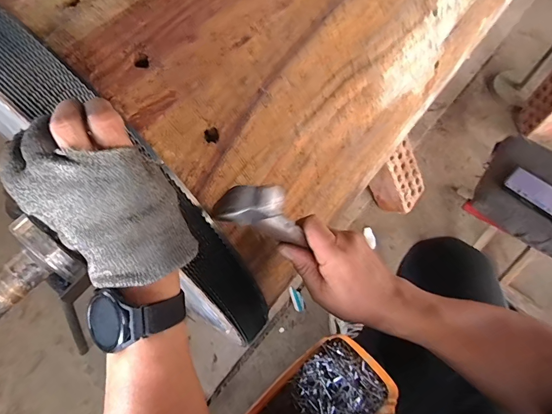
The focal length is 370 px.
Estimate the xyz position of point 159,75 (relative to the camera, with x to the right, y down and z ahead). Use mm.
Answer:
(-111, -124, 339)

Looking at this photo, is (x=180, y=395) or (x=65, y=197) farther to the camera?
(x=180, y=395)

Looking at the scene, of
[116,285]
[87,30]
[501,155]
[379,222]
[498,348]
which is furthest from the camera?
[379,222]

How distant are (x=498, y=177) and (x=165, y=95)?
0.74m

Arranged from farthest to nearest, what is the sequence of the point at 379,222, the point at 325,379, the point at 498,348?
the point at 379,222 > the point at 325,379 > the point at 498,348

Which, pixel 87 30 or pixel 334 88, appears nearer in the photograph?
pixel 87 30

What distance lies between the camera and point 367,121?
513 mm

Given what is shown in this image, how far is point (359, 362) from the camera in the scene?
51.0 centimetres

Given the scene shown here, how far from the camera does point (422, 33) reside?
55.1 centimetres

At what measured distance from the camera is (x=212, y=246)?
0.37m

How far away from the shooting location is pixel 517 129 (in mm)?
1188

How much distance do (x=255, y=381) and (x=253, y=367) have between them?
0.03 meters

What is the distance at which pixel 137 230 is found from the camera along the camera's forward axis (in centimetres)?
25.2

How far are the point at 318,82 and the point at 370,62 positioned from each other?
9.8 cm

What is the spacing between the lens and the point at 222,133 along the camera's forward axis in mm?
364

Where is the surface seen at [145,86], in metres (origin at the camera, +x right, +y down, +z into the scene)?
(-0.122, -0.112, 0.333)

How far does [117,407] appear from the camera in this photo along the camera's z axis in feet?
0.85

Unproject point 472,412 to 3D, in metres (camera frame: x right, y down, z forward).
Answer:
(0.247, 0.260, 0.483)

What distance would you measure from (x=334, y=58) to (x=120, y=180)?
31.2cm

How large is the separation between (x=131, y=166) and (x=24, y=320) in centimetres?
88.8

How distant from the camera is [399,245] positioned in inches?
40.18

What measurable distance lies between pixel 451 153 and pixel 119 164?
1133 mm

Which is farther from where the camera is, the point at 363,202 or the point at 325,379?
the point at 363,202
